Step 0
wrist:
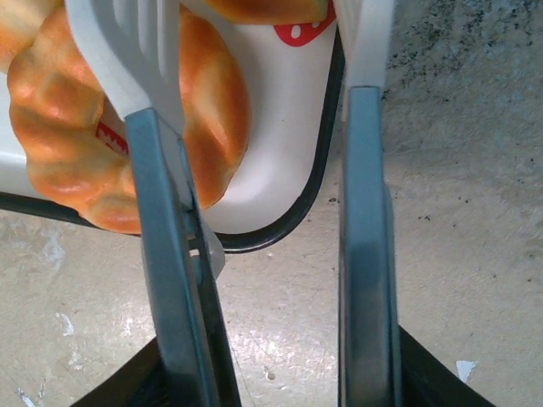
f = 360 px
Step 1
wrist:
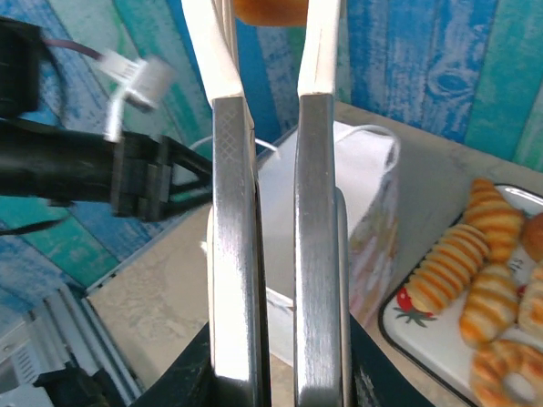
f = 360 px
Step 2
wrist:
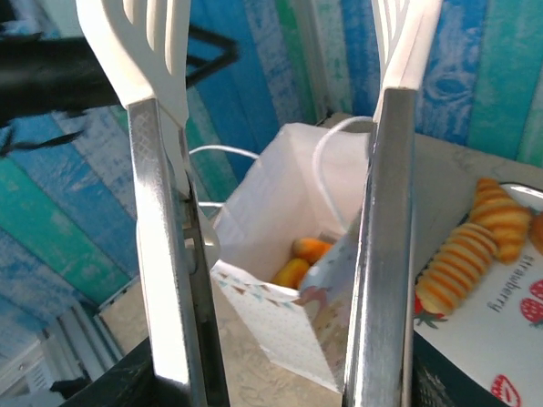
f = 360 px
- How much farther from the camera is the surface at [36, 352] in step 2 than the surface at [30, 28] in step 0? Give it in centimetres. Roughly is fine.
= 49
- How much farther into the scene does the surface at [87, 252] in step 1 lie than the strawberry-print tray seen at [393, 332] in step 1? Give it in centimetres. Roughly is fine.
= 20
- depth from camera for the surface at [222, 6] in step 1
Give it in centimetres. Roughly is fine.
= 9
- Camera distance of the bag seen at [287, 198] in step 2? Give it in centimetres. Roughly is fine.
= 48
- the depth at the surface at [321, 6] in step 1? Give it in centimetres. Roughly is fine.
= 8
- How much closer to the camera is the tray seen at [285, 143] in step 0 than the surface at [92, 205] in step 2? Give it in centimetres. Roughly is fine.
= 48
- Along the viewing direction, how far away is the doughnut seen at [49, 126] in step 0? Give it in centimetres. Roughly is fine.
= 15
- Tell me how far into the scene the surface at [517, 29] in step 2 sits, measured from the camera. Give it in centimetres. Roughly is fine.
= 53
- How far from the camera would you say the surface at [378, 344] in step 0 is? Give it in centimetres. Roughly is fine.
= 7
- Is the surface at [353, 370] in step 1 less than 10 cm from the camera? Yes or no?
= Yes.
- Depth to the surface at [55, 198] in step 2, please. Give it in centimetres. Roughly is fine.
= 60
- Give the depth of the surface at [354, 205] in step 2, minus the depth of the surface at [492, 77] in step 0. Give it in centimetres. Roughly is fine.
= 34
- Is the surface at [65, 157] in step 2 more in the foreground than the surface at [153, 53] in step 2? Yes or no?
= No.
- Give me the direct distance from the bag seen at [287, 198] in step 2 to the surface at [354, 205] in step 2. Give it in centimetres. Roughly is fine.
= 10
